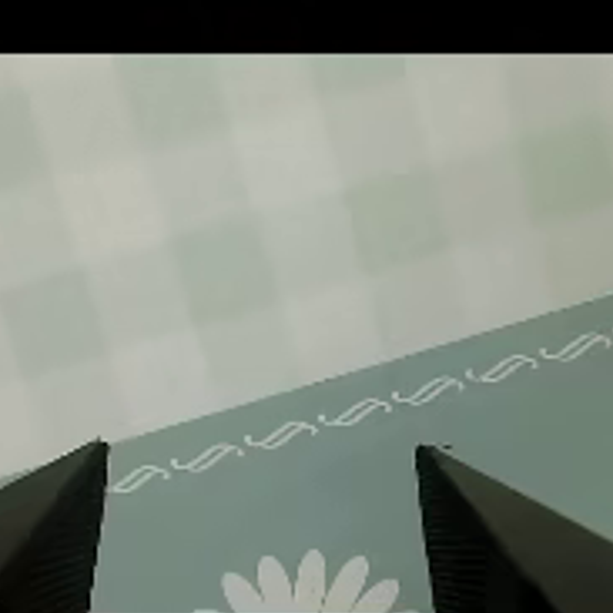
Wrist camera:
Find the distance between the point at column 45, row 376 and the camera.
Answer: about 34.7 centimetres
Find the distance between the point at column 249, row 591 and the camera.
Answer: about 36.5 centimetres
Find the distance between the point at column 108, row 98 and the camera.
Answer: about 33.6 centimetres
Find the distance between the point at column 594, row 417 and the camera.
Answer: about 37.3 centimetres
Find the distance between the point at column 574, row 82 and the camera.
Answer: about 35.4 centimetres
